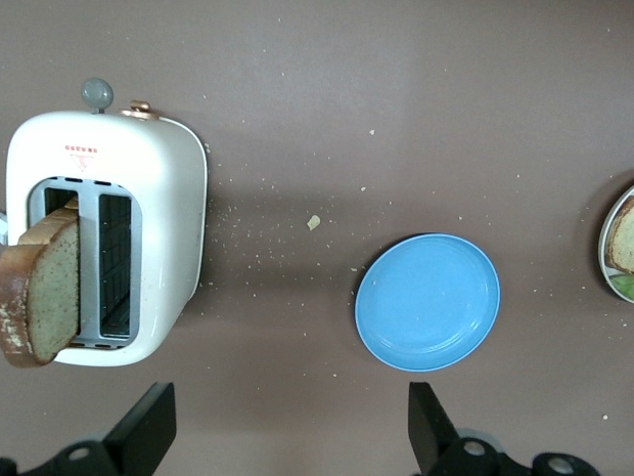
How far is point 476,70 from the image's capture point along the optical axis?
1.557 ft

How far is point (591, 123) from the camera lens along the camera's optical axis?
1.654 ft

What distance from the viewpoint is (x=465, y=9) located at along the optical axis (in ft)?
1.50

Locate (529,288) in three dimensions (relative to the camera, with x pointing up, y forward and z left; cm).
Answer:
(-7.1, 55.7, -30.1)

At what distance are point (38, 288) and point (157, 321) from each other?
0.337 ft

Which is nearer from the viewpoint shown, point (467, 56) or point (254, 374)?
point (467, 56)

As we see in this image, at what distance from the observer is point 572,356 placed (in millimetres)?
594

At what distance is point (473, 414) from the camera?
1.981ft

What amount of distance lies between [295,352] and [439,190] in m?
0.29

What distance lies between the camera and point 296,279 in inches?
20.52

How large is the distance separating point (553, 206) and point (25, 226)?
59.3 centimetres

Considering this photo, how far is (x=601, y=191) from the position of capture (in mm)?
529

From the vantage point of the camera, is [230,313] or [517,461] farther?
[517,461]

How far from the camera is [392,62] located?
0.46 meters

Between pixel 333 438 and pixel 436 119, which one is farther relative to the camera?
pixel 333 438

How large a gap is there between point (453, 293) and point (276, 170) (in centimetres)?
29.0

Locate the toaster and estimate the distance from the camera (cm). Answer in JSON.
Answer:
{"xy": [163, 196], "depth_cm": 32.7}

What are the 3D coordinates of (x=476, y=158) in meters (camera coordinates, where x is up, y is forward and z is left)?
(0.101, 0.502, -0.202)
